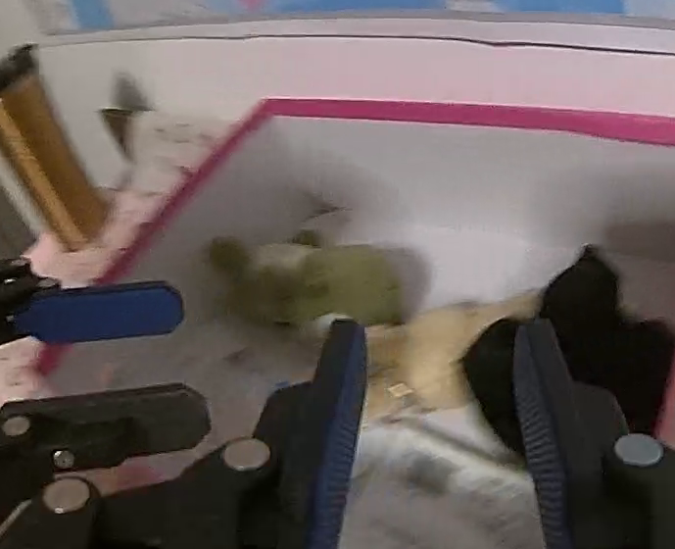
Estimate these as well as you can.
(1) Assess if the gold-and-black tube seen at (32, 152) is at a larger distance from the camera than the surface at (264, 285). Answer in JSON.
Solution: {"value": true}
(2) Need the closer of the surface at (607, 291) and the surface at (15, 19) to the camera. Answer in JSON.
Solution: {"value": "surface at (607, 291)"}
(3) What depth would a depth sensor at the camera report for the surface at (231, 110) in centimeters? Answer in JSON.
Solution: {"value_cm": 53.8}
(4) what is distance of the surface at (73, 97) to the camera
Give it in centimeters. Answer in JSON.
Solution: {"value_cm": 79.0}
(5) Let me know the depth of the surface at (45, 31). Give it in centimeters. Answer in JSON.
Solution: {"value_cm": 72.1}
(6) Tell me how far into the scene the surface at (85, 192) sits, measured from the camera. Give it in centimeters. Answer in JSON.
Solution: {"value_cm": 56.0}
